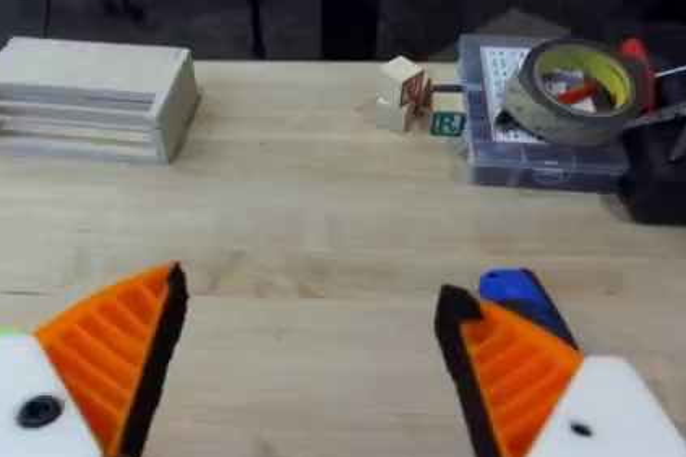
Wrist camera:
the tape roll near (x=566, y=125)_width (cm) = 9.9
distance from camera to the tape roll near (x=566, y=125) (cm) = 48.7
